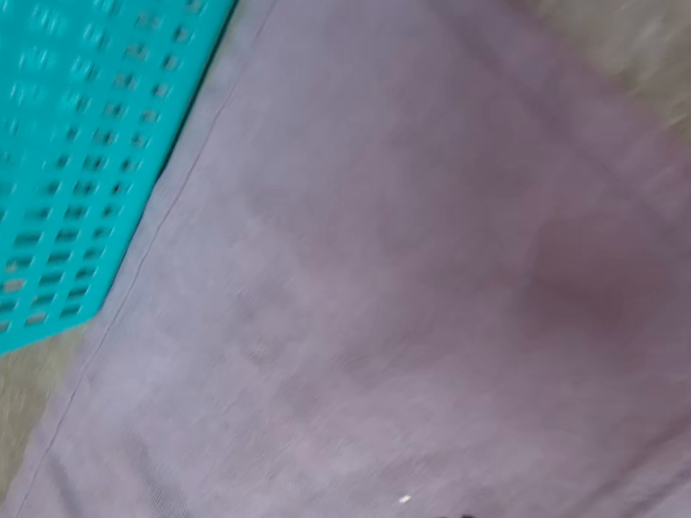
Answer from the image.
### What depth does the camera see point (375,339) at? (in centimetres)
15.4 cm

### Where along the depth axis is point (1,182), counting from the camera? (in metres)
0.172 m

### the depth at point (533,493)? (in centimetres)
11.9 cm

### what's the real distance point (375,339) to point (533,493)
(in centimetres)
6.9 cm

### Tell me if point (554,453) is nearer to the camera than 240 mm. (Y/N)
Y

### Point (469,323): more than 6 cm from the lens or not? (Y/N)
Y

